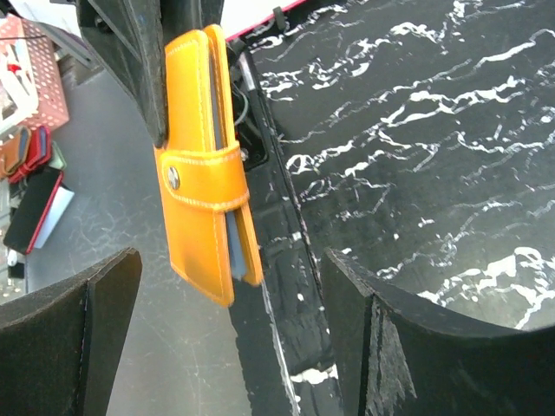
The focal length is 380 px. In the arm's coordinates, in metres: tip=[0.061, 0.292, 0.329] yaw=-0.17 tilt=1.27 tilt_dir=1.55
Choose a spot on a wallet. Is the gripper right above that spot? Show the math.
Wallet: at (205, 194)
Where the gripper would land: (228, 256)
Gap right in the image ~ 0.000 m
Gap up in the image ~ 0.019 m
Image right, in the arm's axes = (cos(yaw), sin(yaw)) = (cos(-0.17), sin(-0.17)) = (0.986, -0.169)
Image up, in the arm's axes = (-sin(yaw), cos(yaw)) = (0.169, 0.986)
Move = gap right * image right + gap up * image up = 0.000 * (0.986, -0.169) + 0.019 * (0.169, 0.986) = (0.003, 0.019) m
Target = tip + move = (0.061, 0.292) + (0.003, 0.019) = (0.064, 0.311) m
Length of the move = sqrt(0.003**2 + 0.019**2) = 0.019 m
Lined up (within 0.02 m)? 0.019 < 0.02, so yes
